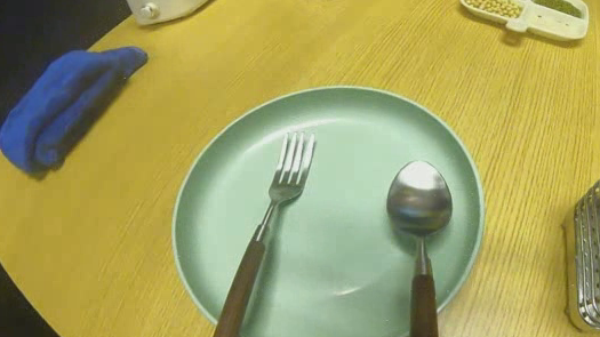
Query: In three-dimensional space, how far apart are the pale green plate located at (352, 295) and the divided snack tray located at (526, 6)? Tell me briefly.
Result: About 42.2 cm.
Query: Say how far pixel (240, 10) is from the fork located at (261, 249). Tell me briefly.
Result: About 42.0 cm.
Query: From this vantage point, how far off is the spoon located at (420, 205)? Tell me briefly.
Result: 20.7 cm.
